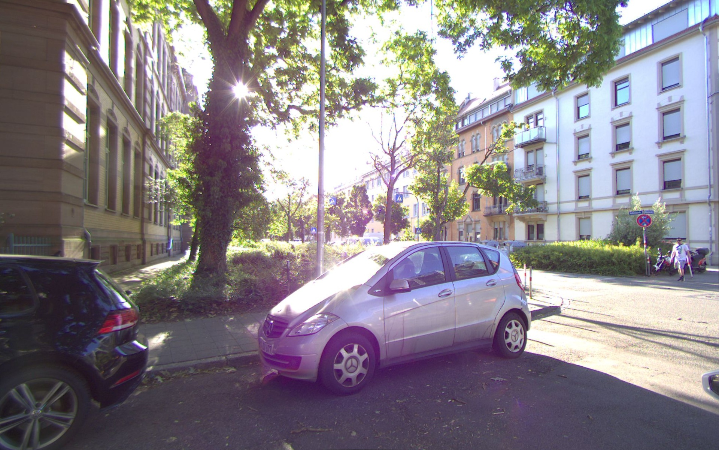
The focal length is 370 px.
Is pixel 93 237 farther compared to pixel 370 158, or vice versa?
pixel 370 158

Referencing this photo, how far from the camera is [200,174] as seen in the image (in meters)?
9.31

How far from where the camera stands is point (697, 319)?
7122mm

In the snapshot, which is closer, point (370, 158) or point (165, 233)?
point (370, 158)

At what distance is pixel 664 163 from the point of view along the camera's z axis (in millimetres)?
25282

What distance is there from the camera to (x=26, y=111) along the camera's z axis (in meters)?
8.49

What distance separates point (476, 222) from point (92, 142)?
38888 mm

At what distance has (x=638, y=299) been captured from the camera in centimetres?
953

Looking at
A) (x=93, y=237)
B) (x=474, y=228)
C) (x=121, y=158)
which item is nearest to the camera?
(x=93, y=237)

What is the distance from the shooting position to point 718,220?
22.5 m

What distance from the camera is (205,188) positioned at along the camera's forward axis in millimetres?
9711

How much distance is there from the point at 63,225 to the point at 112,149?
6030mm

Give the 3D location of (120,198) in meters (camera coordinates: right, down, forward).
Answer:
(-10.32, -1.22, 15.72)

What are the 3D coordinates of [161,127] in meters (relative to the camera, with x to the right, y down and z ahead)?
(-10.81, -5.16, 19.82)

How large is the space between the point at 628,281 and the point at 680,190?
16376 millimetres

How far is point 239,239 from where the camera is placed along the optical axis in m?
25.1

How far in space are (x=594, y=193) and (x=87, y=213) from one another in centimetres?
3300

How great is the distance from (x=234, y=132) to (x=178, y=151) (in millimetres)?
10251

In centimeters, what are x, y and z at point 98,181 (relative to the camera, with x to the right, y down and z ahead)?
(-864, -146, 1208)

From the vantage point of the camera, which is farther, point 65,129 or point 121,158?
point 121,158

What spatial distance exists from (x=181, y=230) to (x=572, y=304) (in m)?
37.1

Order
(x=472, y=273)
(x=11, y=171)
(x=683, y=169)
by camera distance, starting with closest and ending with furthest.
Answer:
(x=472, y=273) < (x=11, y=171) < (x=683, y=169)

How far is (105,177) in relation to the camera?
1364cm
